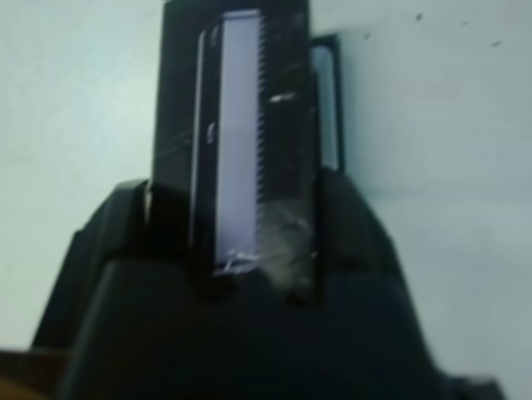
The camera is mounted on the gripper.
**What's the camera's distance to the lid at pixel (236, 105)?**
Around 10.0cm.

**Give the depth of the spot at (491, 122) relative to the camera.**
Around 15.3cm.

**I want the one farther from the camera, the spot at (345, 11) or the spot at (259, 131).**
The spot at (345, 11).

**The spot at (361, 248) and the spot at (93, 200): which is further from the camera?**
The spot at (93, 200).

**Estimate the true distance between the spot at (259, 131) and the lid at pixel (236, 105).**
Around 1.1cm.

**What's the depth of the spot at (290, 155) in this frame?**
Around 9.3cm.

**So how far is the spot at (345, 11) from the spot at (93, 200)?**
Around 17.3cm.

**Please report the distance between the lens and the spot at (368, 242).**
Around 7.7cm.

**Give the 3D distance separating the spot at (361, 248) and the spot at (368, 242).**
Around 0.3cm.

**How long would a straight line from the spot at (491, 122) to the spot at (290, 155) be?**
Around 11.0cm.

